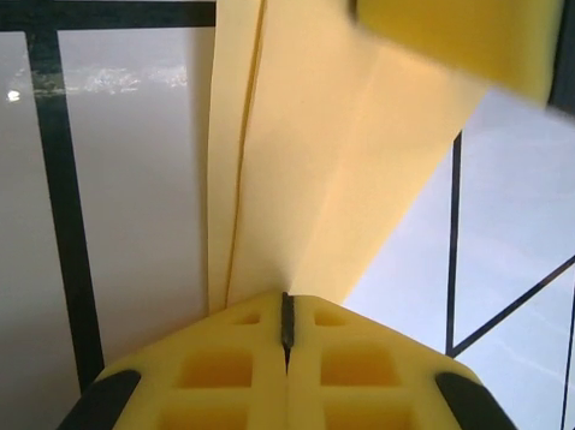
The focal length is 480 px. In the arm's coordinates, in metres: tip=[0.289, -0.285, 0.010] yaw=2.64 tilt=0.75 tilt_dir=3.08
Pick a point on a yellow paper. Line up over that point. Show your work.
Yellow paper: at (236, 11)
Where the gripper would land: (277, 312)
Gap right in the image ≈ -0.009 m
Gap up in the image ≈ 0.058 m
Image right, in the arm's axes = (cos(yaw), sin(yaw)) = (cos(2.64), sin(2.64)) = (-0.877, 0.481)
Image up, in the arm's axes = (-sin(yaw), cos(yaw)) = (-0.481, -0.877)
Move = gap right · image right + gap up · image up = -0.009 · (-0.877, 0.481) + 0.058 · (-0.481, -0.877) = (-0.020, -0.055) m
Goal = tip + move = (0.289, -0.285) + (-0.020, -0.055) = (0.269, -0.340) m
Distance to move = √((-0.020)² + (-0.055)²) = 0.059 m
Lined up to begin with (within 0.02 m)? 0.059 ≥ 0.02, so no
